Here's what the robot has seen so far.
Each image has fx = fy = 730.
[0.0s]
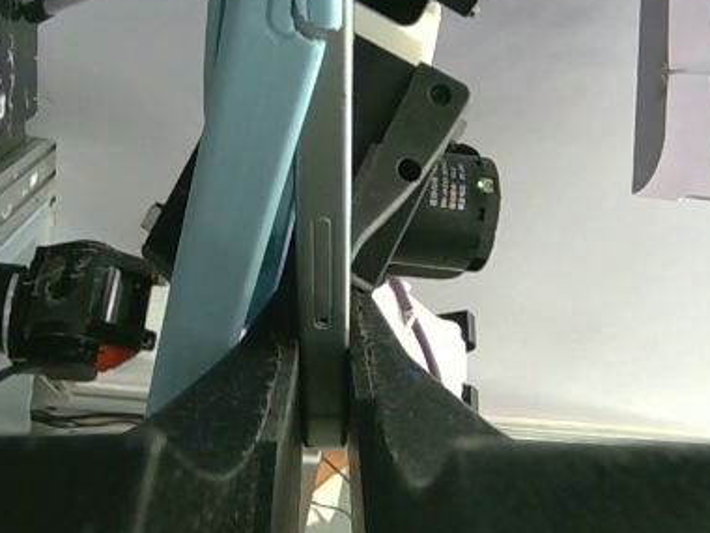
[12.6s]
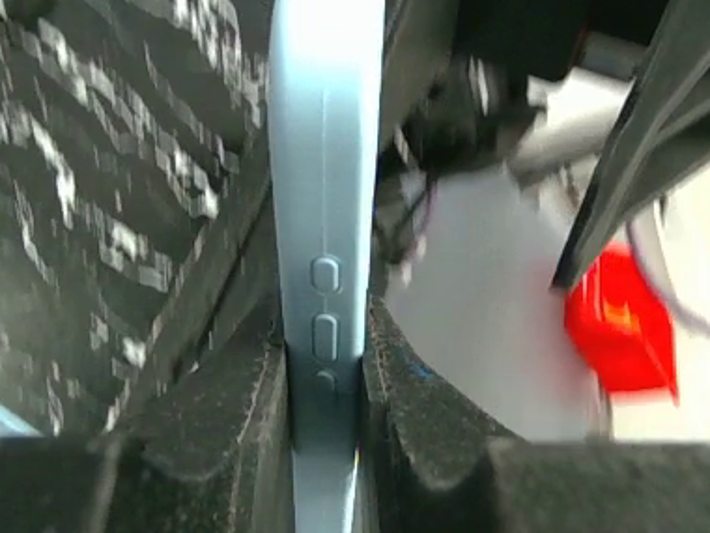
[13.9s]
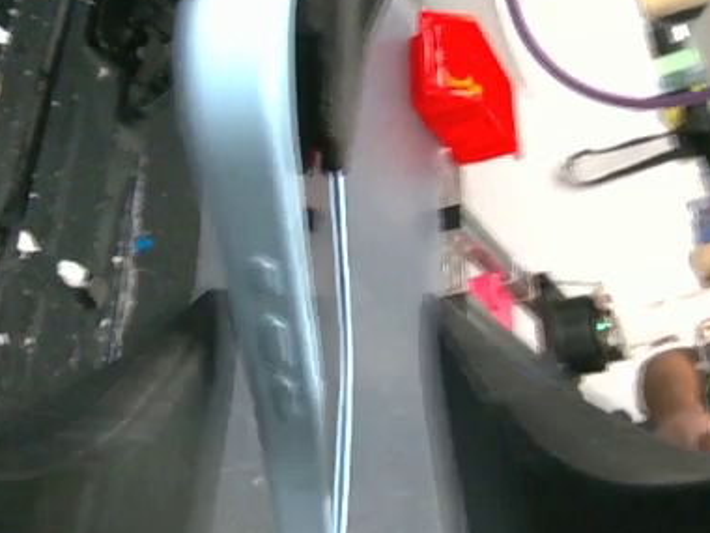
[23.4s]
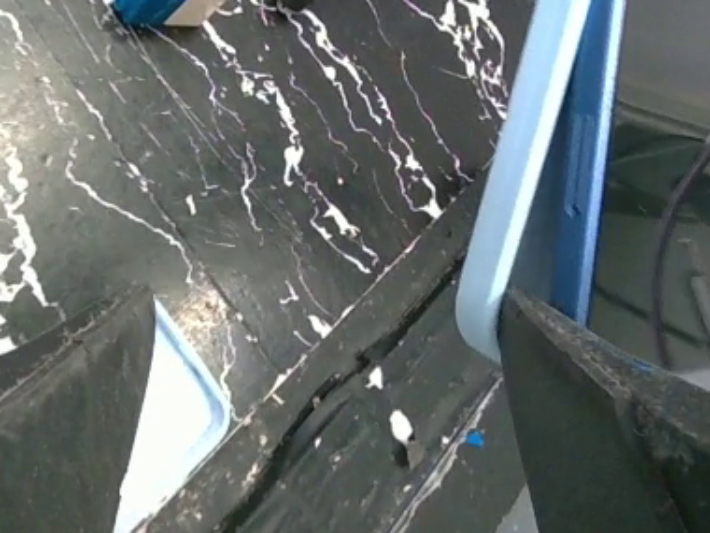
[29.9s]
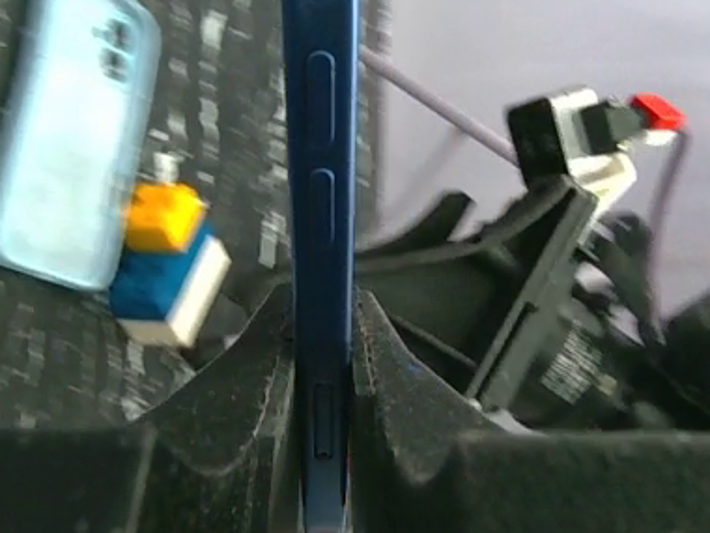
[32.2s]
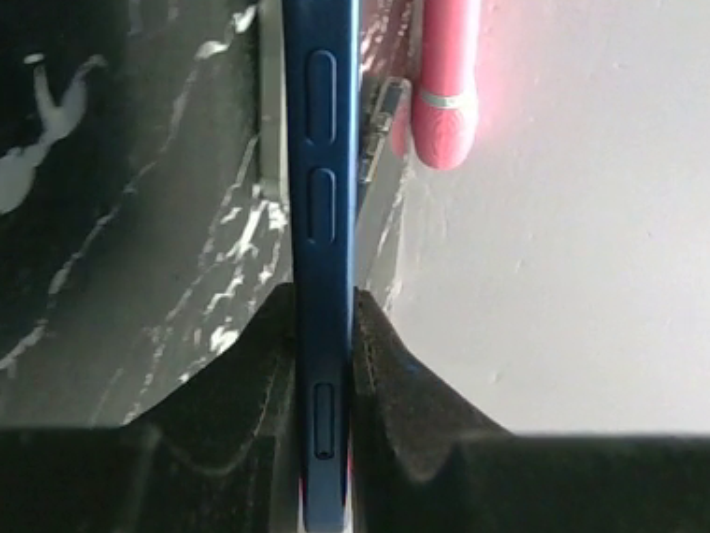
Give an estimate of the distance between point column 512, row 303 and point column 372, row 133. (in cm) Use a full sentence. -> The distance of point column 512, row 303 from point column 372, row 133 is about 35.0 cm.
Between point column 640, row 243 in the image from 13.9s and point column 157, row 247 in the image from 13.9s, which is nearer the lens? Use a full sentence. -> Comparing point column 157, row 247 in the image from 13.9s and point column 640, row 243 in the image from 13.9s, the smaller distance from the camera belongs to point column 157, row 247 in the image from 13.9s.
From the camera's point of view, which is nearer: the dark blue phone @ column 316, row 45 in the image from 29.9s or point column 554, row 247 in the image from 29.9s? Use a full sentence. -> Measured from the camera, the closer of the dark blue phone @ column 316, row 45 in the image from 29.9s and point column 554, row 247 in the image from 29.9s is the dark blue phone @ column 316, row 45 in the image from 29.9s.
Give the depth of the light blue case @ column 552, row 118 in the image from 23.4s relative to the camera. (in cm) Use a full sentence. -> The depth of the light blue case @ column 552, row 118 in the image from 23.4s is 14.1 cm.
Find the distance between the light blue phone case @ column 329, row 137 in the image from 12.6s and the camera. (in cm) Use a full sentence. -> From the lens, the light blue phone case @ column 329, row 137 in the image from 12.6s is about 7.7 cm away.
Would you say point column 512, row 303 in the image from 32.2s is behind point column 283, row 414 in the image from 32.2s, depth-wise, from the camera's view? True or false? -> True.
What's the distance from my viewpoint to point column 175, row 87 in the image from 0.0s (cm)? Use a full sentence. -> From where the picture was taken, point column 175, row 87 in the image from 0.0s is about 71.7 cm away.
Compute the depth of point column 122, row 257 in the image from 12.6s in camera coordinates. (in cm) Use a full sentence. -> The distance between the lens and point column 122, row 257 in the image from 12.6s is 36.3 cm.
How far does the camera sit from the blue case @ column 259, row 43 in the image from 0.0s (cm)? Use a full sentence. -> The camera depth at the blue case @ column 259, row 43 in the image from 0.0s is 9.3 cm.
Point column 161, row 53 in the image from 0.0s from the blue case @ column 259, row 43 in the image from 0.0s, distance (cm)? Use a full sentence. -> The blue case @ column 259, row 43 in the image from 0.0s lies at a distance from point column 161, row 53 in the image from 0.0s of about 65.9 cm.
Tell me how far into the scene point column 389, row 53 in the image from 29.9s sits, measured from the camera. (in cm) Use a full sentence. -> Point column 389, row 53 in the image from 29.9s has a depth from the camera of 86.8 cm.
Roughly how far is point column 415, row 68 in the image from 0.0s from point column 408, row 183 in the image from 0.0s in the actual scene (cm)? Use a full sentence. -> The segment joining point column 415, row 68 in the image from 0.0s and point column 408, row 183 in the image from 0.0s has a length of 4.8 cm.
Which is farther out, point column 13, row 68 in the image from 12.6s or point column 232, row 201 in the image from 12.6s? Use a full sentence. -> Seen from the camera, of point column 13, row 68 in the image from 12.6s and point column 232, row 201 in the image from 12.6s the further one is point column 232, row 201 in the image from 12.6s.
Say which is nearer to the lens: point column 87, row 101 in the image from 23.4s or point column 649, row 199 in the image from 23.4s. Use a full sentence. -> Checking point column 87, row 101 in the image from 23.4s against point column 649, row 199 in the image from 23.4s, the one with less depth is point column 649, row 199 in the image from 23.4s.
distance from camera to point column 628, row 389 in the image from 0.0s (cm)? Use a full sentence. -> Point column 628, row 389 in the image from 0.0s appears at a camera distance of 92.9 cm.
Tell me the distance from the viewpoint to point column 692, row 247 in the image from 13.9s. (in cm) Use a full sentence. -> The distance between the lens and point column 692, row 247 in the image from 13.9s is 218.2 cm.
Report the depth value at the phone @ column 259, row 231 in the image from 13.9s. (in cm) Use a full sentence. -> The phone @ column 259, row 231 in the image from 13.9s has a depth from the camera of 9.3 cm.
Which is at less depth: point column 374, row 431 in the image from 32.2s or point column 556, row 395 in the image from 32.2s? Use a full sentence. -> From the camera's viewpoint, the closer of point column 374, row 431 in the image from 32.2s and point column 556, row 395 in the image from 32.2s is point column 374, row 431 in the image from 32.2s.
